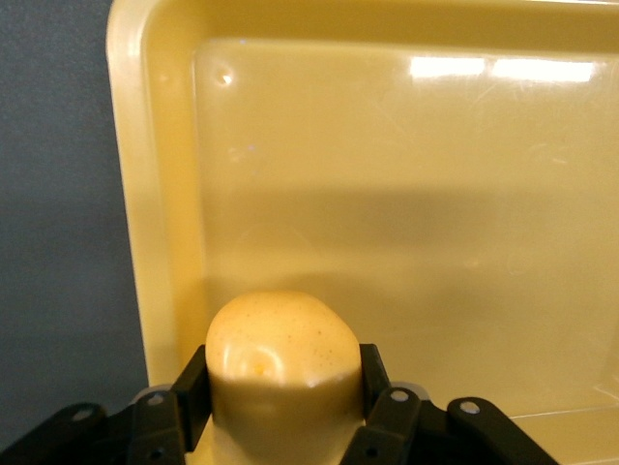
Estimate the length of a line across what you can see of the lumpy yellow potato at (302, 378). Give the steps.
Physical span ≈ 5.2 cm
Opposite edges: (210, 378), (360, 378)
Apparent span = 360 - 210 = 150 px
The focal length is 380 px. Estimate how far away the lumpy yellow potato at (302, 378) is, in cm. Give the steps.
Depth = focal length × physical span / apparent span = 380 × 5.2 / 150 = 13.2 cm
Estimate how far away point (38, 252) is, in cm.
17.7
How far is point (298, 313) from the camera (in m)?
0.134
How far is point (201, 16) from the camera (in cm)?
14.9
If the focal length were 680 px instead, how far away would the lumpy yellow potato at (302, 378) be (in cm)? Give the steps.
Depth = focal length × physical span / apparent span = 680 × 5.2 / 150 = 23.6 cm
